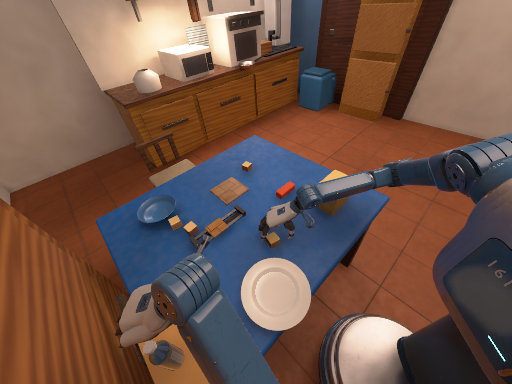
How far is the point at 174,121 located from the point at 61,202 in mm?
1689

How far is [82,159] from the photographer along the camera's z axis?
10.174 ft

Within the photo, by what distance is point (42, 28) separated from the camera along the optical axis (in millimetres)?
2287

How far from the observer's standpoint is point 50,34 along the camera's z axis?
234.4 centimetres

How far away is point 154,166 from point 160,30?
5.763 ft

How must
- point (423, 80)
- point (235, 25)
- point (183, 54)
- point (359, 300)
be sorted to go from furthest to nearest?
point (423, 80), point (235, 25), point (183, 54), point (359, 300)

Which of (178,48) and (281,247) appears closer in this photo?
(281,247)

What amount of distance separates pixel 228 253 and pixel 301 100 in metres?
3.66

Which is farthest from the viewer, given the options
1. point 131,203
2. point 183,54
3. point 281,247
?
point 183,54

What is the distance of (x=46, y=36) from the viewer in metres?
2.33

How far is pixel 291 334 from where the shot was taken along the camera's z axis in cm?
138.6

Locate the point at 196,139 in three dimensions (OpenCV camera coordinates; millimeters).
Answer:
(-856, -755, 2971)

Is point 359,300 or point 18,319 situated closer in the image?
point 18,319

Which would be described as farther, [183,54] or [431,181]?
[183,54]

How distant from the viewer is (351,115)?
3592 millimetres

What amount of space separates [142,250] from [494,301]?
1.20 m

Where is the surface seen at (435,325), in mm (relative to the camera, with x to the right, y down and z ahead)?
(710, 528, 816)

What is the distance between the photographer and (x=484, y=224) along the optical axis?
37.2cm

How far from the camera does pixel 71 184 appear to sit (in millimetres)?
2769

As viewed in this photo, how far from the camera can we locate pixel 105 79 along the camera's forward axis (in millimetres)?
2525

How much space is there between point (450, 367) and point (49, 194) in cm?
389.9

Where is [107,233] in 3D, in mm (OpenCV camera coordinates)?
(-811, 227, 1128)

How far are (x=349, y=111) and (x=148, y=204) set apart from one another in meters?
3.58
